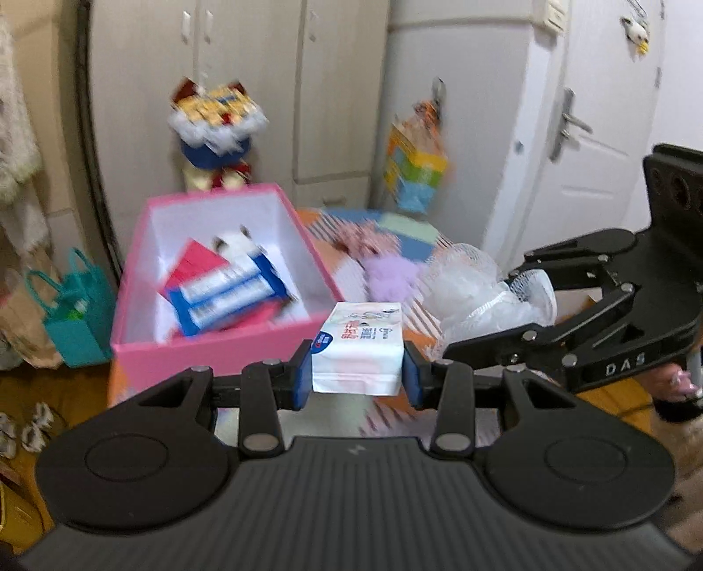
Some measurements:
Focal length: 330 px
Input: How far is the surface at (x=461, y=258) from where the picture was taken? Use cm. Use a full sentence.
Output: From the lens, the surface at (x=461, y=258) is about 18.1cm away.
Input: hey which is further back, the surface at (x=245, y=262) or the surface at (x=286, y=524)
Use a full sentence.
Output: As for the surface at (x=245, y=262) and the surface at (x=286, y=524), the farther away is the surface at (x=245, y=262).
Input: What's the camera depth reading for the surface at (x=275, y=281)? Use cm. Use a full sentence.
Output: The range from the camera to the surface at (x=275, y=281) is 35.2cm.
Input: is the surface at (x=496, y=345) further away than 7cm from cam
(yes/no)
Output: yes
